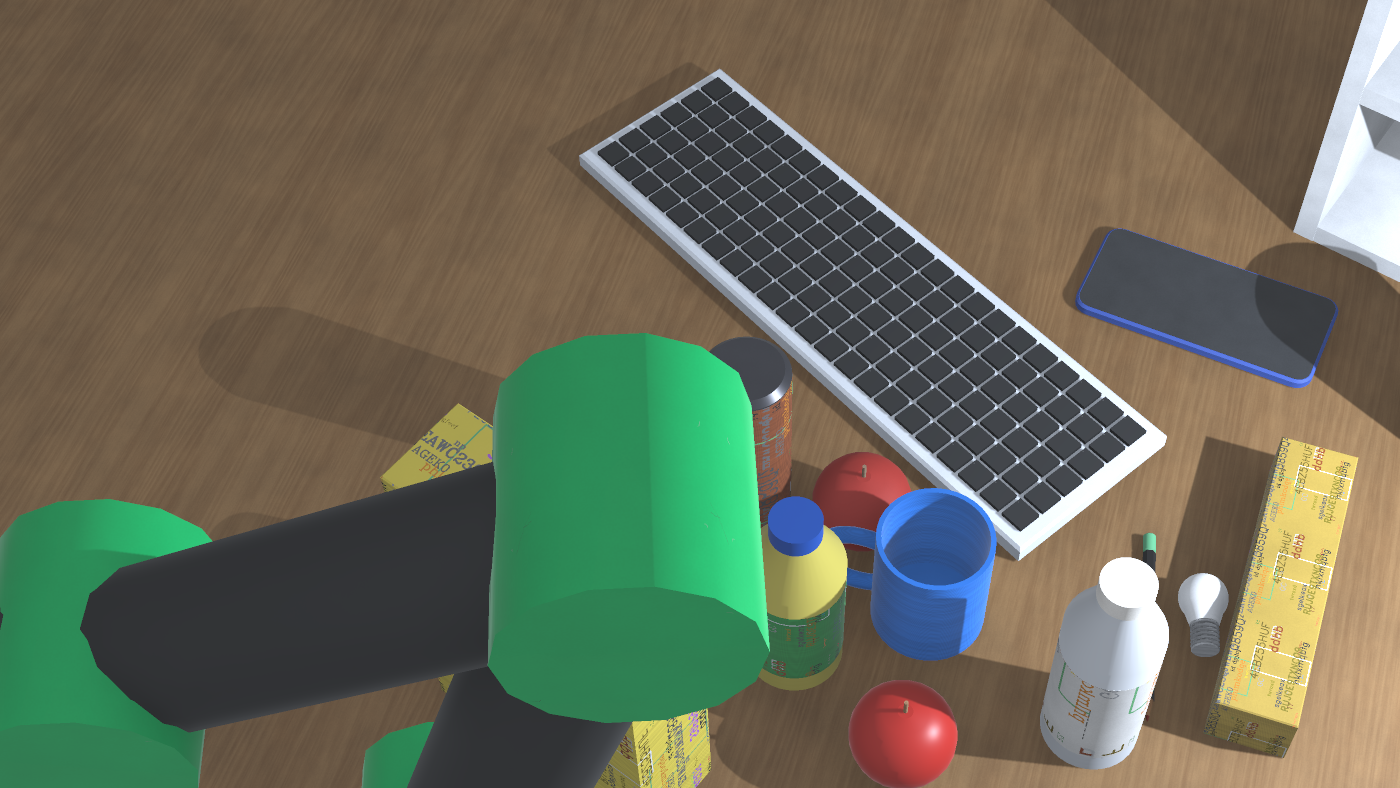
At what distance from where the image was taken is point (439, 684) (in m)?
1.16

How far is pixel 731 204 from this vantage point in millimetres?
1356

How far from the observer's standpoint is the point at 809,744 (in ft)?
3.72

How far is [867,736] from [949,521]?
0.475 ft

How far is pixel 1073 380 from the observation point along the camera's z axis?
125.9 cm

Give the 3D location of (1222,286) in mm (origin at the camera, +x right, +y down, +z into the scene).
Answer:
(347, -71, 1311)

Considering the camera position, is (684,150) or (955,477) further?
(684,150)

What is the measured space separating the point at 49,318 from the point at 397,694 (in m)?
0.39

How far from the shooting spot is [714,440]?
0.66 m

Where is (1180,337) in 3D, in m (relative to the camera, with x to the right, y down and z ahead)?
(0.313, -0.037, 1.287)

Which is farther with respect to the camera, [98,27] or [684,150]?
[98,27]

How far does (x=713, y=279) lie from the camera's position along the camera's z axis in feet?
4.36

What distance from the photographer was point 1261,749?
1120mm

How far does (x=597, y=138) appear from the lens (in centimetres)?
141.9

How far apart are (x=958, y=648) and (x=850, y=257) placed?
0.981 feet

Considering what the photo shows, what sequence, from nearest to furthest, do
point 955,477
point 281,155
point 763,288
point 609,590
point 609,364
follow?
point 609,590 < point 609,364 < point 955,477 < point 763,288 < point 281,155

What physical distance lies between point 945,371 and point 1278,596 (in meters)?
0.25
